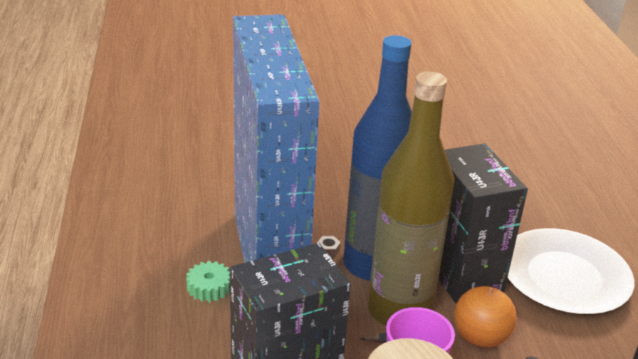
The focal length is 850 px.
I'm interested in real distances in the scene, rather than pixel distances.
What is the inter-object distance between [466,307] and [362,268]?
0.150 m

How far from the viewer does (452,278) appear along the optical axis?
100.5cm

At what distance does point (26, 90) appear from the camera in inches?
110.55

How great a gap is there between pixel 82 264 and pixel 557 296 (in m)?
0.576

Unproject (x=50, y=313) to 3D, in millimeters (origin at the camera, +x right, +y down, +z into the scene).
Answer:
(-304, 152, 963)

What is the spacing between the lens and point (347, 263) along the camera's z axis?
104.7 centimetres

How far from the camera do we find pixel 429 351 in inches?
28.91

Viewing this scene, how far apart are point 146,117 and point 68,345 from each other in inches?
19.37

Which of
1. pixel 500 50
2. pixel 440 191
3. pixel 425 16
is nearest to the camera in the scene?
pixel 440 191

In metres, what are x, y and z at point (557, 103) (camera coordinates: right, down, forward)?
(0.402, -0.128, 1.432)

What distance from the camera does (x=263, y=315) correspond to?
74.2 cm

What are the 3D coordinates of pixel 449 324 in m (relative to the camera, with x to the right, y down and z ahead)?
(0.130, 0.144, 0.846)

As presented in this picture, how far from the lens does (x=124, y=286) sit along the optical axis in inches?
39.59

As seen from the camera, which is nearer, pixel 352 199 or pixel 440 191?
pixel 440 191

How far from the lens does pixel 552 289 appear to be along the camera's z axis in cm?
103.2

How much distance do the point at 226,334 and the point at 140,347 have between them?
9.4cm

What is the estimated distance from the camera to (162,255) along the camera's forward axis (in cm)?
105.6

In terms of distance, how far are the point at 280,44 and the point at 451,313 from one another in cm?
36.8

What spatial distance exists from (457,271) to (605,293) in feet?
0.625

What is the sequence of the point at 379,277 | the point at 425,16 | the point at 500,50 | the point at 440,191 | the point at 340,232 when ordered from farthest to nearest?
1. the point at 425,16
2. the point at 500,50
3. the point at 340,232
4. the point at 379,277
5. the point at 440,191

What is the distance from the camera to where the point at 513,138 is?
1.330 m

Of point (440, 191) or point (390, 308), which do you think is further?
point (390, 308)

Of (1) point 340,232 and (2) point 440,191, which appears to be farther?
(1) point 340,232
